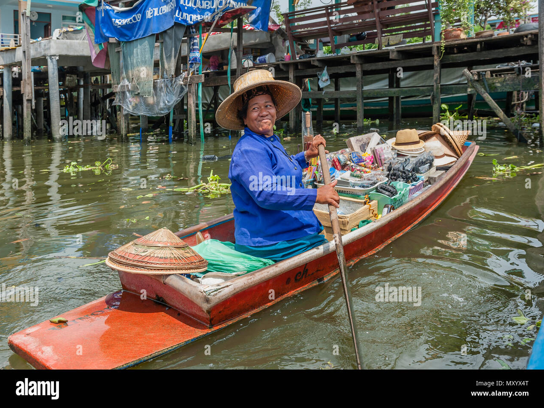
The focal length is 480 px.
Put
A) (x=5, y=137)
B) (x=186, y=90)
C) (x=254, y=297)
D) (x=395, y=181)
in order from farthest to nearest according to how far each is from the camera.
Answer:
(x=5, y=137) → (x=186, y=90) → (x=395, y=181) → (x=254, y=297)

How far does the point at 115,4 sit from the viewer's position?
14065 millimetres

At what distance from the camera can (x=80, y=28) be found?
15339 mm

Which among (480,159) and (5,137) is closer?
(480,159)

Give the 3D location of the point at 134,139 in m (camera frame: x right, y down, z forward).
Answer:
(-4.64, -2.20, 16.06)

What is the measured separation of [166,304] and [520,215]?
4240 mm

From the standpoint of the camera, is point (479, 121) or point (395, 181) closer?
point (395, 181)

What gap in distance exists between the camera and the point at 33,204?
6.69m

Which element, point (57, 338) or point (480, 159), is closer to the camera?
point (57, 338)

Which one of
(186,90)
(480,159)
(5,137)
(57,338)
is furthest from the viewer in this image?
(5,137)

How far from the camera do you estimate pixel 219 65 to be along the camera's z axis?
16.7 meters

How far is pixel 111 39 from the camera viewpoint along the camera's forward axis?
14065 millimetres

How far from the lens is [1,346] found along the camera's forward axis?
3009mm

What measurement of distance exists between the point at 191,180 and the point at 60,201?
7.09 feet

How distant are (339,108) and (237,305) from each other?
50.8 ft

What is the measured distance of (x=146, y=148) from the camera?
13.1 m

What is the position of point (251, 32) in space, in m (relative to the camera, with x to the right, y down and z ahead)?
(-0.68, -5.61, 15.52)

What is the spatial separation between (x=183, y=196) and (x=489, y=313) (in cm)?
468

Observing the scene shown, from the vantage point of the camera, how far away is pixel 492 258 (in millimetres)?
4269

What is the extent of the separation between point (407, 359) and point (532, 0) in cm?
1462

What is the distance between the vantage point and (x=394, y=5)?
11616mm

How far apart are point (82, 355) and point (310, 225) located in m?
1.82

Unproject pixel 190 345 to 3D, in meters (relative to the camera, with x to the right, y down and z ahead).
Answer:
(-0.50, 0.88, 2.96)
